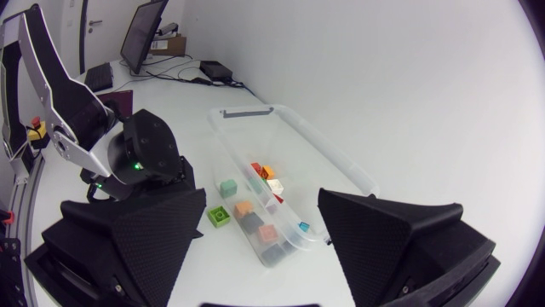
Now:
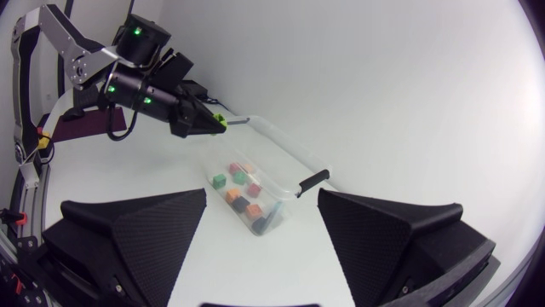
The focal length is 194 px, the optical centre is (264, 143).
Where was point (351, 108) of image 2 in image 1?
[401, 103]
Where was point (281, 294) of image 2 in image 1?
out of view
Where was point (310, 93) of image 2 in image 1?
[351, 80]
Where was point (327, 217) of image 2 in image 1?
on the gripper
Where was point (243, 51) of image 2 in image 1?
[272, 29]
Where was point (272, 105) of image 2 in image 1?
[304, 92]
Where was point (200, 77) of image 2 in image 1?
[225, 58]
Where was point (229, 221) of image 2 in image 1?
[235, 243]
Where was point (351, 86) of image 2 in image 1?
[402, 75]
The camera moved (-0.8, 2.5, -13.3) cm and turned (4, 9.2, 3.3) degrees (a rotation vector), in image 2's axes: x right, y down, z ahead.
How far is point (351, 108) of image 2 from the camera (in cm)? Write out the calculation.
Match in image 1: (401, 103)
Lens distortion: too large to triangulate
Estimated depth ~ 60.1 cm
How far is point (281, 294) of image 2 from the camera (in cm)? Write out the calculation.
Match in image 1: out of view, so can't triangulate
Estimated depth ~ 29.2 cm
